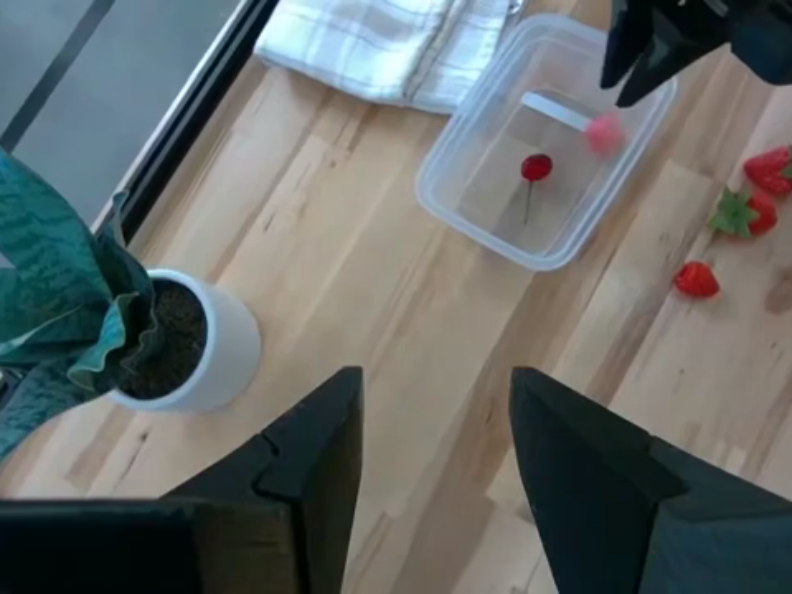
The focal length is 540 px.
Question: Suppose the small strawberry at column 777, row 170 and the red cherry at column 535, row 167 switched positions. On which side of the red cherry at column 535, row 167 would the small strawberry at column 777, row 170 then be, right or left?
A: right B: left
Answer: B: left

Question: Imagine a barrier running down the right edge of the frame. Which would be nearer to it sideways, the red cherry at column 535, row 167 or the small strawberry at column 777, row 170?
A: the small strawberry B: the red cherry
Answer: A: the small strawberry

